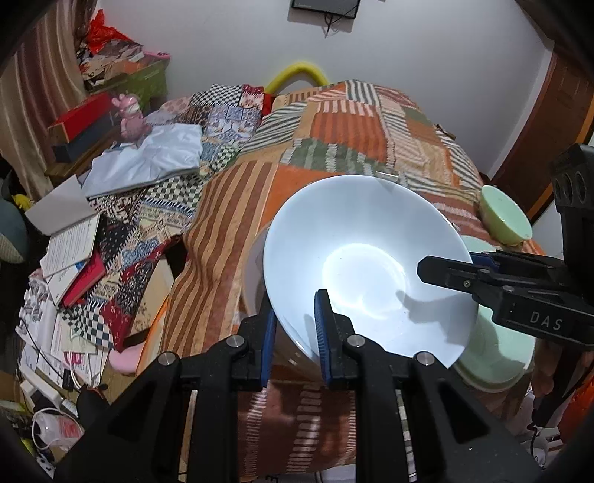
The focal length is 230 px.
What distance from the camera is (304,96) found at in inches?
29.40

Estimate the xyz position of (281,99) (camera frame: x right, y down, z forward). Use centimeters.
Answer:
(-6.3, -56.9, 79.4)

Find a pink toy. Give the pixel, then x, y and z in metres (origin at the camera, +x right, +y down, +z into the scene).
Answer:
(130, 115), at (-0.643, -0.479, 0.602)

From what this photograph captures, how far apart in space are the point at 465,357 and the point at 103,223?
2.367 ft

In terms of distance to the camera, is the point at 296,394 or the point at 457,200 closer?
the point at 296,394

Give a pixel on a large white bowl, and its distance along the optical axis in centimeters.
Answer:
(356, 238), 17.8 centimeters

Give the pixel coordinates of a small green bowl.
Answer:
(505, 216)

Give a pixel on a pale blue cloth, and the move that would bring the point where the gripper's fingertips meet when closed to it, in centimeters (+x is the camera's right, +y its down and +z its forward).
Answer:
[156, 156], offset (-39.4, -26.8, 38.8)

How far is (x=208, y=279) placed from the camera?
19.8 cm

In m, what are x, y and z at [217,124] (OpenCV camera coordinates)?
(-0.326, -0.470, 0.804)

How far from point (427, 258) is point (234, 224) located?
18.7 centimetres

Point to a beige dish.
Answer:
(254, 275)

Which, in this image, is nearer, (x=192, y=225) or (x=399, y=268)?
(x=399, y=268)

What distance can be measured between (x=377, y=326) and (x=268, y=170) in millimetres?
249

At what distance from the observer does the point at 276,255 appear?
128 millimetres

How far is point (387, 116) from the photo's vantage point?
547 mm

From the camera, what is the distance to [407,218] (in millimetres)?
170

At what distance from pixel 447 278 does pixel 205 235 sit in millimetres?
234

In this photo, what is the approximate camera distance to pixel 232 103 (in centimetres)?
82.1

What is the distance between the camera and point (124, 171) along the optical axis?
0.486m

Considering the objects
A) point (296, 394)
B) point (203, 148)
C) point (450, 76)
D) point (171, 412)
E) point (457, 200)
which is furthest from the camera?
point (450, 76)

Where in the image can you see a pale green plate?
(494, 357)

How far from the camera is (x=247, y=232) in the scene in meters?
0.226
